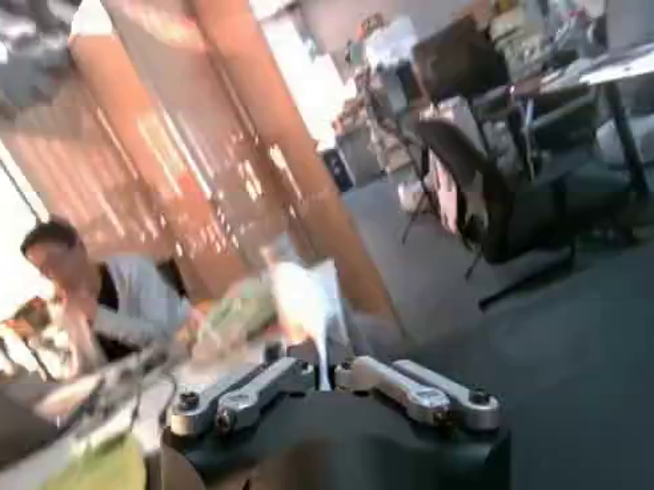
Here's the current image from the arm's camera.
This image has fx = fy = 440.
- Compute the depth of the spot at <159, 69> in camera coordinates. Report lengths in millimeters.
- 1967 millimeters
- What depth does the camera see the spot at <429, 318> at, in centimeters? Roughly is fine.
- 241 centimeters
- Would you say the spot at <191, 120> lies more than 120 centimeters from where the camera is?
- yes
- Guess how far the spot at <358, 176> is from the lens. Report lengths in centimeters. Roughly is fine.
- 646 centimeters
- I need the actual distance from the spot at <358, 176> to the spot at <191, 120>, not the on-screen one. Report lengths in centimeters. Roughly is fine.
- 454 centimeters
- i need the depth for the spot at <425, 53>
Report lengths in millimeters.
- 2292 millimeters
